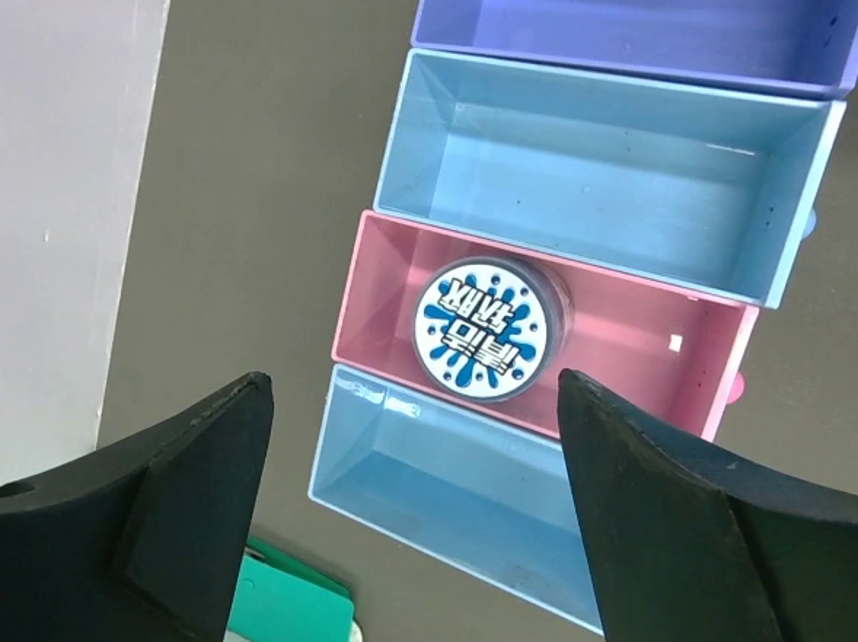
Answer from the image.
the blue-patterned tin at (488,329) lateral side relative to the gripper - right
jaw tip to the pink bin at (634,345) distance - 7.1 inches
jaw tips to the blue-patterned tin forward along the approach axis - 2.8 inches
